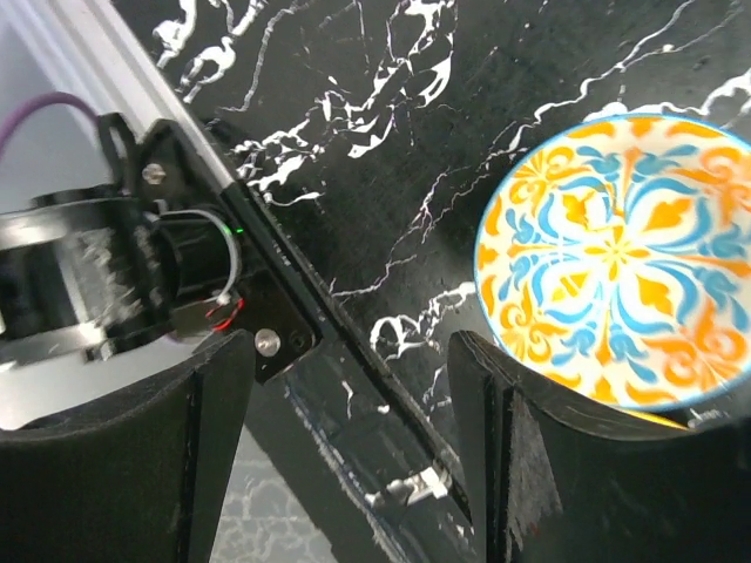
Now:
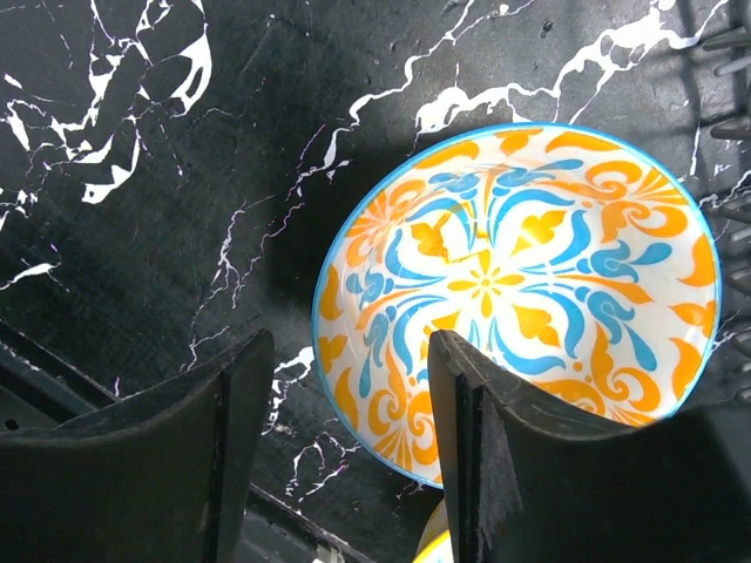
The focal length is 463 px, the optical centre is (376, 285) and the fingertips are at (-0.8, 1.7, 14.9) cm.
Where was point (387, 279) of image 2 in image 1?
[536, 233]
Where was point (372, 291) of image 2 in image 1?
[523, 236]
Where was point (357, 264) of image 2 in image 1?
[516, 202]
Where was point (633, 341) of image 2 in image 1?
[734, 310]
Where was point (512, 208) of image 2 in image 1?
[646, 193]
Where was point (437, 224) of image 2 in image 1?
[583, 199]
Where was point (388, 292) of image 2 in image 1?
[535, 243]
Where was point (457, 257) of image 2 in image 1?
[595, 227]
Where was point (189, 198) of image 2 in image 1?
[413, 161]
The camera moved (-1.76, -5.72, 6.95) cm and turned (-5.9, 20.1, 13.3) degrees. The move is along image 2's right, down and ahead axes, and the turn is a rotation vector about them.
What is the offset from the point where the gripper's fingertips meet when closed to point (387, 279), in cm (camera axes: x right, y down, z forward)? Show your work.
Same point in image 1: (536, 233)
Lens distortion: small
Without the rotation = (536, 233) rotated by (5.9, -20.1, -13.3) degrees = (349, 172)
Disparity in y = 172 - 279 = -107 px
Pixels from centre = 172 - 285 = -113 px
Depth = (focal length * move down - pixels from centre * move ahead) / disparity = (463 * (-5.72) - (-113) * 6.95) / (-107) = (-2648.36 - (-785.35)) / (-107) = -1863.01 / (-107) = 17.4 cm
Right of the camera = (x - centre x) * depth / focal length = (387 - 376) * 17.4 / 463 = 0.4 cm
Down from the camera = (y - centre y) * depth / focal length = (279 - 285) * 17.4 / 463 = -0.2 cm
Offset = (right, down, depth) - fingertips = (0.4, -0.2, 17.4) - (-0.8, 1.7, 14.9) = (1.2, -1.9, 2.5) cm
Between the fingers? no
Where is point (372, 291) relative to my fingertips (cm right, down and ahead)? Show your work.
Same point in image 1: (523, 236)
Lens distortion: small
Without the rotation = (523, 236) rotated by (5.9, -20.1, -13.3) degrees = (338, 177)
Disparity in y = 177 - 291 = -114 px
Pixels from centre = 177 - 285 = -108 px
Depth = (focal length * move down - pixels from centre * move ahead) / disparity = (463 * (-5.72) - (-108) * 6.95) / (-114) = (-2648.36 - (-750.6)) / (-114) = -1897.76 / (-114) = 16.6 cm
Right of the camera = (x - centre x) * depth / focal length = (372 - 376) * 16.6 / 463 = -0.1 cm
Down from the camera = (y - centre y) * depth / focal length = (291 - 285) * 16.6 / 463 = 0.2 cm
Offset = (right, down, depth) - fingertips = (-0.1, 0.2, 16.6) - (-0.8, 1.7, 14.9) = (0.7, -1.5, 1.7) cm
Between the fingers? no
